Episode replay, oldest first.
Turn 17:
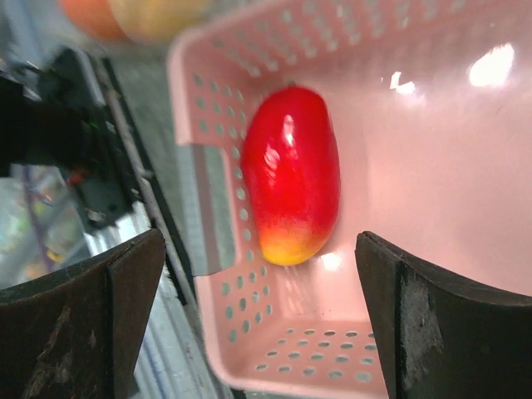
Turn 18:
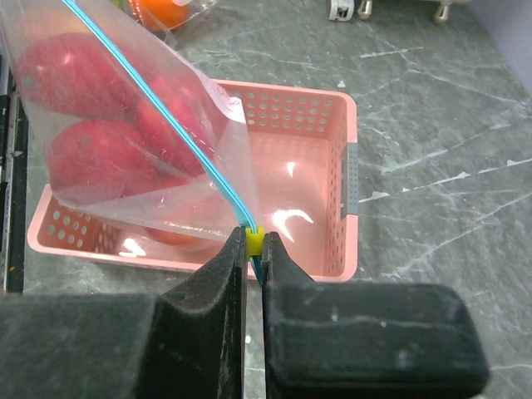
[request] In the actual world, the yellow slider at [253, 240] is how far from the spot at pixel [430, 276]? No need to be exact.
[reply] 30 cm.
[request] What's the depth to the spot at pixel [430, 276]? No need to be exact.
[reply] 37 cm.
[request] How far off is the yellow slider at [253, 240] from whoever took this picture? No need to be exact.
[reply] 14 cm.
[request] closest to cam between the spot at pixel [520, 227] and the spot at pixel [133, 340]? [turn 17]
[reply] The spot at pixel [133, 340].
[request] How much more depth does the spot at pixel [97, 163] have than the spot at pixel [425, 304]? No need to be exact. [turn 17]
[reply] 25 cm.
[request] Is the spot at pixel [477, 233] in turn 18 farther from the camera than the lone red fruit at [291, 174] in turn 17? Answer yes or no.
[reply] Yes.
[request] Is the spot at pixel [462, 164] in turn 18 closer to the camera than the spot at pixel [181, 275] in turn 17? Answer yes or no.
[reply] No.
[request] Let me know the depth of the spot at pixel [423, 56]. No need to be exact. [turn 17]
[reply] 21 cm.
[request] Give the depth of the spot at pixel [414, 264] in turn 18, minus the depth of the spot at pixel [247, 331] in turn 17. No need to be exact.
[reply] 16 cm.
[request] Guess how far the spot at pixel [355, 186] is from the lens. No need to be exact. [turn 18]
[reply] 32 cm.
